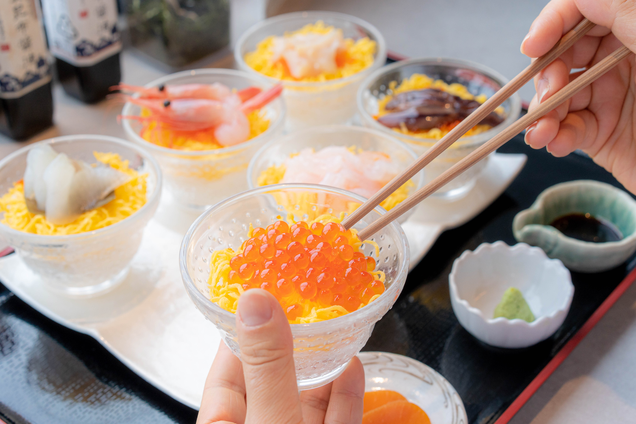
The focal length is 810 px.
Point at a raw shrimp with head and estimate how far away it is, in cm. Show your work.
Location: (207, 114)
Edge pixels: (119, 116), (280, 93)
Span in pixels = sqrt((280 - 119)^2 + (116 - 93)^2) = 163 px
True span: about 9.1 cm
Distance = focal length * true span / span in pixels = 810 * 9.1 / 163 = 45.2 cm
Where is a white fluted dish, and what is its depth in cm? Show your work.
Location: (502, 275)
Edge pixels: (448, 284), (570, 302)
Span in pixels = sqrt((570 - 448)^2 + (302 - 284)^2) = 123 px
True span: about 6.3 cm
Distance = focal length * true span / span in pixels = 810 * 6.3 / 123 = 41.5 cm
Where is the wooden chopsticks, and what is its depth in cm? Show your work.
Location: (472, 120)
Edge pixels: (344, 225), (592, 23)
Span in pixels = sqrt((592 - 344)^2 + (225 - 23)^2) = 320 px
True span: about 13.0 cm
Distance = focal length * true span / span in pixels = 810 * 13.0 / 320 = 32.9 cm
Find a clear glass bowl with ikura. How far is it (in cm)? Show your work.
Location: (297, 271)
Edge pixels: (187, 233), (393, 302)
Span in pixels = sqrt((393 - 187)^2 + (302 - 233)^2) = 217 px
True span: about 8.3 cm
Distance = focal length * true span / span in pixels = 810 * 8.3 / 217 = 31.0 cm
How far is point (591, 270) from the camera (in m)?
0.429
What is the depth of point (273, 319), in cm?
26.5
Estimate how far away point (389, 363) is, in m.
0.371
